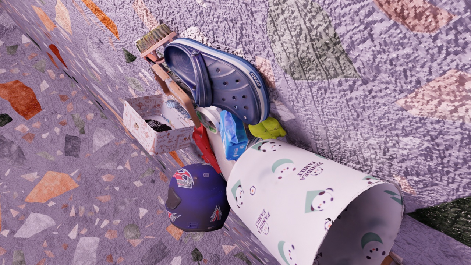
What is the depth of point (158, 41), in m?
0.73
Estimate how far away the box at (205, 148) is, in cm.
105.2
